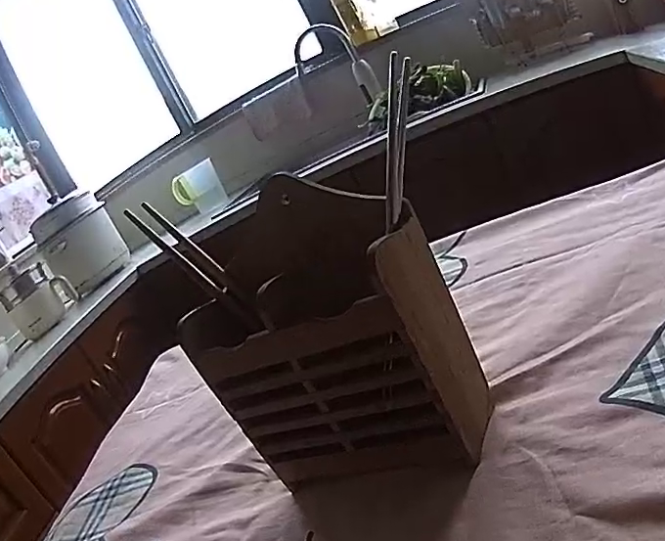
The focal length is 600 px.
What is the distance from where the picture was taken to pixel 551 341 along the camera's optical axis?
38.6 cm

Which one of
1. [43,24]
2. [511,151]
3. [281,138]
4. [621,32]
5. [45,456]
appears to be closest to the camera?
[45,456]

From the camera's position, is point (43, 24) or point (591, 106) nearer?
point (591, 106)

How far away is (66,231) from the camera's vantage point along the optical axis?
5.835 ft

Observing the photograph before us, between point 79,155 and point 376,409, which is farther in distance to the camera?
point 79,155

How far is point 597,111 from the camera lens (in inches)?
49.32

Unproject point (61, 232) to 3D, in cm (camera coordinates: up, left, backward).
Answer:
(15.2, 86.0, -177.6)

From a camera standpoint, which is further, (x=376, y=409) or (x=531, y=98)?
(x=531, y=98)

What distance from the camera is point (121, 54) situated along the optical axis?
2.276 m

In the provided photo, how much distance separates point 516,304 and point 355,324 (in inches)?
8.20

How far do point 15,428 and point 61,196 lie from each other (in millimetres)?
1582

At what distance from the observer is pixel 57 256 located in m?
1.771

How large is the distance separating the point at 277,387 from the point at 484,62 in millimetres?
1650

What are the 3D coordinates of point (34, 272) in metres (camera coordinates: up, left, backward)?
(0.032, 0.893, -1.653)

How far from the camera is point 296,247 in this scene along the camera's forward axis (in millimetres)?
371

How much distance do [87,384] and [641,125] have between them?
1.455 metres

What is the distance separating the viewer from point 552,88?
126.7 centimetres

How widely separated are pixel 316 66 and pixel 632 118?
1.059m

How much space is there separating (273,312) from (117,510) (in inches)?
11.87

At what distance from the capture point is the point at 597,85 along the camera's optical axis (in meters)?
1.229

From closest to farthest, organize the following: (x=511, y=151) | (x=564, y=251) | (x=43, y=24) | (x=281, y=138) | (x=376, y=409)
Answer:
(x=376, y=409)
(x=564, y=251)
(x=511, y=151)
(x=281, y=138)
(x=43, y=24)

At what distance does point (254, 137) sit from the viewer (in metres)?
2.062

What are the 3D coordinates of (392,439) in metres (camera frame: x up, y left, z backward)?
(-0.097, -0.034, -0.336)
